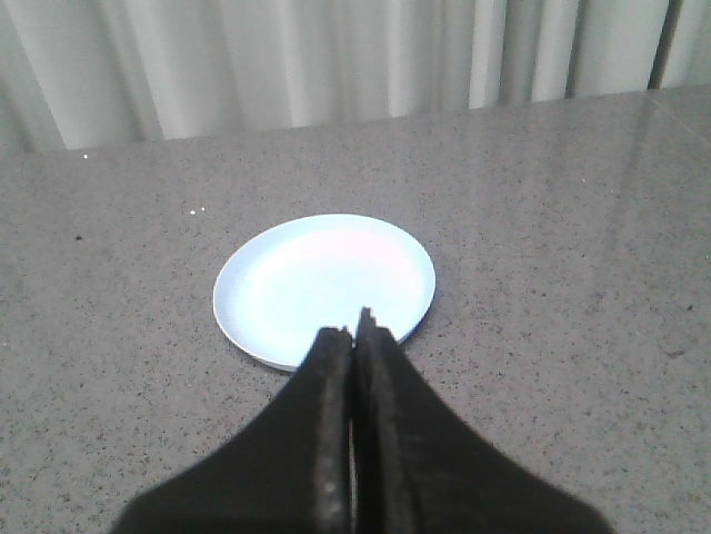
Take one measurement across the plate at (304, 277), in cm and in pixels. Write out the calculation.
Physical size ~ 18.3 cm
Edge pixels: (216, 315), (430, 258)
Size in pixels = sqrt((430 - 216)**2 + (315 - 258)**2) = 221 px
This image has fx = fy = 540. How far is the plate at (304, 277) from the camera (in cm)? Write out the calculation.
Distance from the camera = focal length * physical size / size in pixels = 540 * 18.3 / 221 = 44.7 cm
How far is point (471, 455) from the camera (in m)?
0.072
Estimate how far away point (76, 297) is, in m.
0.489
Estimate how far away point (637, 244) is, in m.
0.484
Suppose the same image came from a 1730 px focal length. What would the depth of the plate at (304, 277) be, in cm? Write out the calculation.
Distance from the camera = focal length * physical size / size in pixels = 1730 * 18.3 / 221 = 143.3 cm
